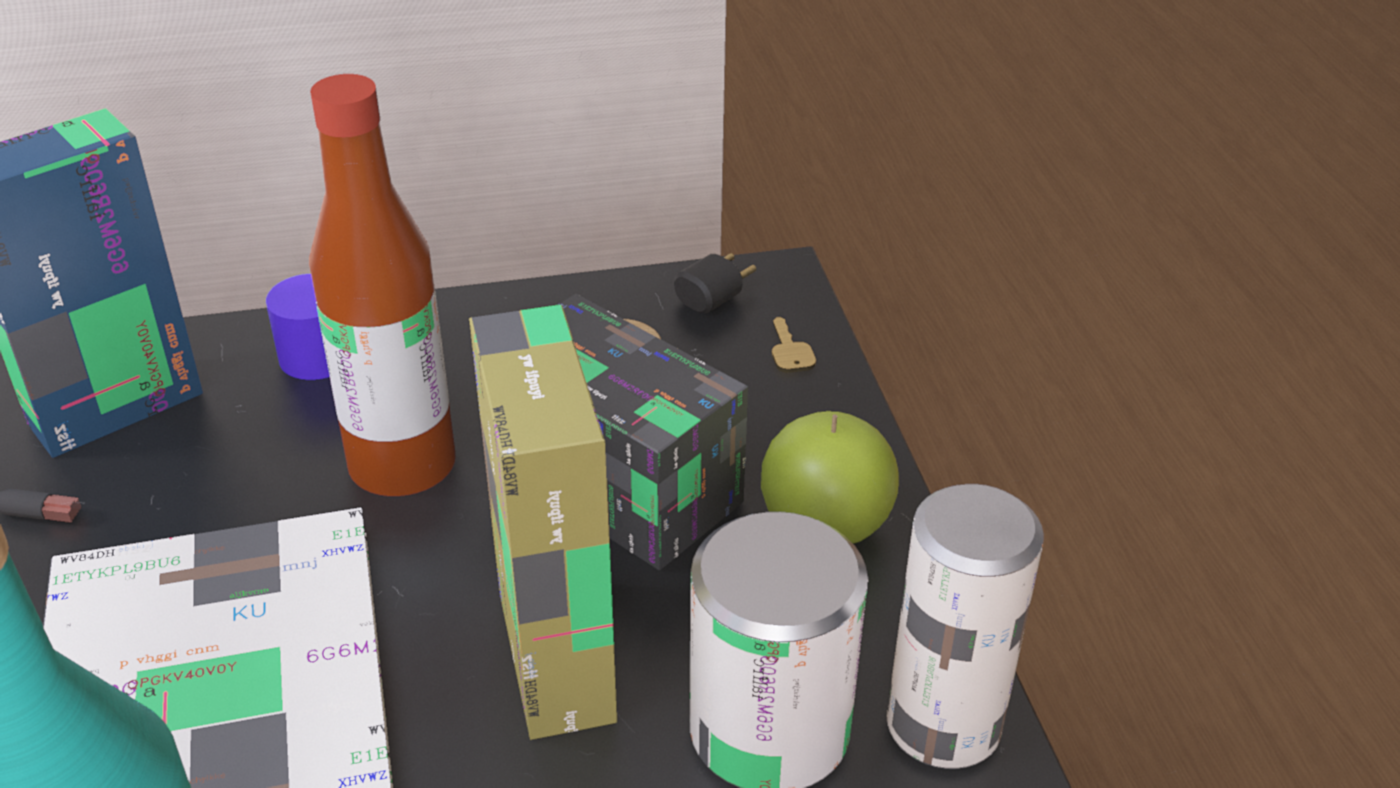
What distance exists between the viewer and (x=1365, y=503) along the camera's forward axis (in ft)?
6.64

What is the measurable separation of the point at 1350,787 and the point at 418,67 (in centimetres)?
126.9

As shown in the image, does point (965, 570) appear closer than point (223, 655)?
Yes

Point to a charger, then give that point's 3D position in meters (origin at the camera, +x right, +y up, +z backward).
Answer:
(710, 282), at (0.007, 0.070, -0.935)

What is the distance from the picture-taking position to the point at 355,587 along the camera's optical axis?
74.0 cm

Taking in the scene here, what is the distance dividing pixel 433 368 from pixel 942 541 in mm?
305

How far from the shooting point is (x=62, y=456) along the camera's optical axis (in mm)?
841

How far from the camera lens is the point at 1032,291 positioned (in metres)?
2.40

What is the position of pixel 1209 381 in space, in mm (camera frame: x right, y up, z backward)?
(756, 19, -2225)

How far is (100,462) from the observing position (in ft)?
2.75

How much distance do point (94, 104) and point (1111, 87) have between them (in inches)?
86.68

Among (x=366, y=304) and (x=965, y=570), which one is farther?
(x=366, y=304)

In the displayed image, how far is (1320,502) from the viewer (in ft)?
6.64

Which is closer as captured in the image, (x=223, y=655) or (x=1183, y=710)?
(x=223, y=655)

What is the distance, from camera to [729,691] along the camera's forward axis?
63.2cm

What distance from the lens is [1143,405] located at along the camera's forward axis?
7.153 feet

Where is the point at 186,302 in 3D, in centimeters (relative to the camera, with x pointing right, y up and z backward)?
(-44.8, 8.0, -130.6)

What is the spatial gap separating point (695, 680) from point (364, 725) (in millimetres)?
152
